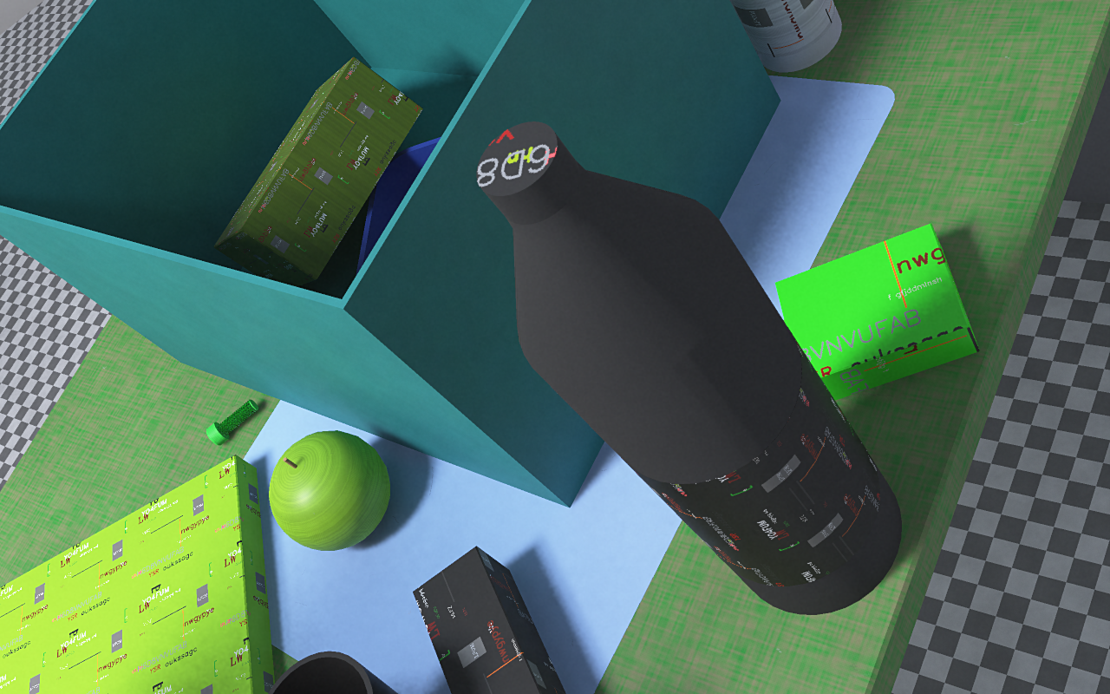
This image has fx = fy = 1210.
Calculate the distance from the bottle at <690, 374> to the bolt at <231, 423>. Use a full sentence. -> The bolt at <231, 423> lies at a distance from the bottle at <690, 374> of about 52.3 cm.
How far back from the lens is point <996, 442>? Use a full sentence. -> In camera coordinates, point <996, 442> has a depth of 156.2 cm.
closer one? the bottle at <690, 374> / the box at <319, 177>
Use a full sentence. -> The nearer to the camera, of the bottle at <690, 374> and the box at <319, 177>, is the bottle.
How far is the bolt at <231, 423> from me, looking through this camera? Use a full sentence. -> Looking through the camera, the bolt at <231, 423> is about 86.5 cm away.
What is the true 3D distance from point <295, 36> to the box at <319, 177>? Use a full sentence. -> The distance from point <295, 36> to the box at <319, 177> is 18.1 cm.
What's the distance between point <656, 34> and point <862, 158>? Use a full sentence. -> The straight-line distance between point <656, 34> and point <862, 158> is 15.3 cm.
